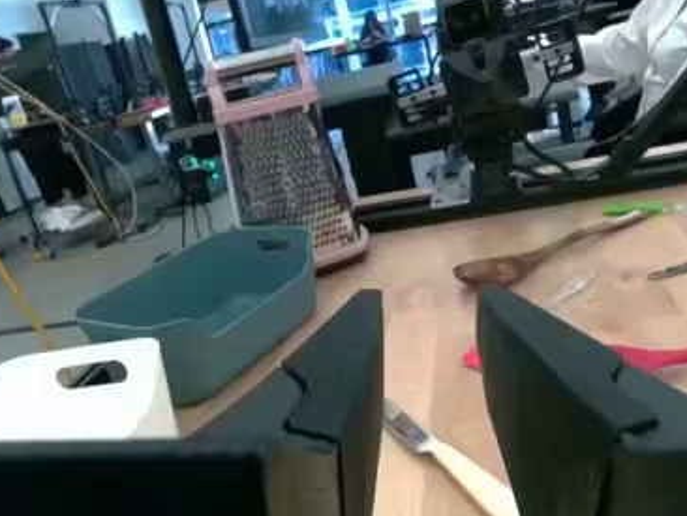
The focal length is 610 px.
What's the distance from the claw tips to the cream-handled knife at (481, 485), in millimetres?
265 millimetres.
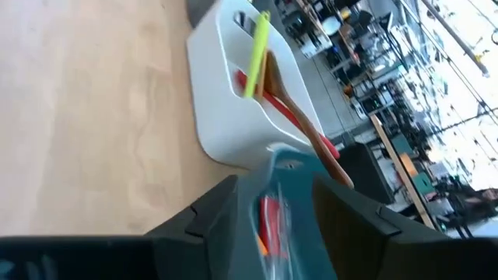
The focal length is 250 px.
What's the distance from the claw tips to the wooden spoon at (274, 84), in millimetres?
229 millimetres.
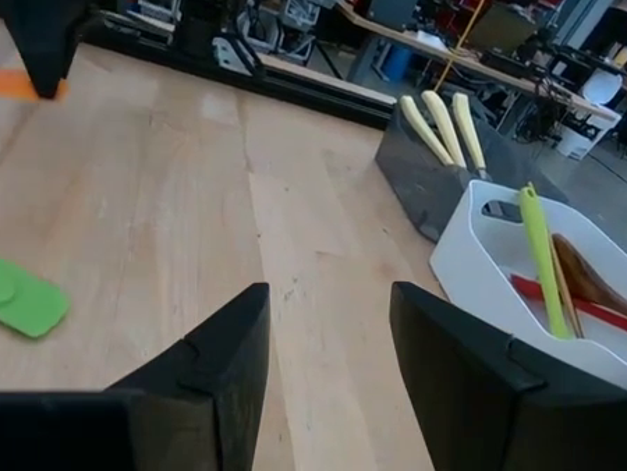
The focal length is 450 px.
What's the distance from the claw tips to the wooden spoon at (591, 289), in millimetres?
334 millimetres.
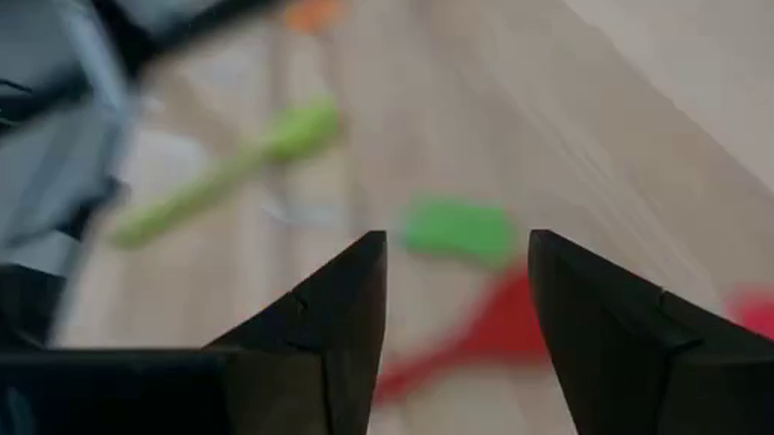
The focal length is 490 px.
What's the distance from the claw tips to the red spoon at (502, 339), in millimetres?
131 millimetres.
